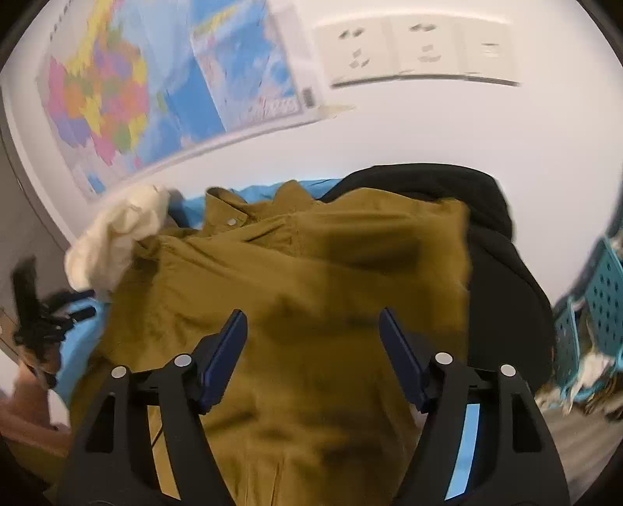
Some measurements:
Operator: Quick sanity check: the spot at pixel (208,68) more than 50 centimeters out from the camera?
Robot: no
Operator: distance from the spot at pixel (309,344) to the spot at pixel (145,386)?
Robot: ~12.5 centimeters
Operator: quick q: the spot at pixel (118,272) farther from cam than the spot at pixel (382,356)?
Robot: yes
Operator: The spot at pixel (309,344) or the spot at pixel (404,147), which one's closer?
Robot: the spot at pixel (309,344)
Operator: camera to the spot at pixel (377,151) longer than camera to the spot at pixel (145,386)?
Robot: yes
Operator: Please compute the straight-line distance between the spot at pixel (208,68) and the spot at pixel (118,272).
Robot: ~36.9 centimeters
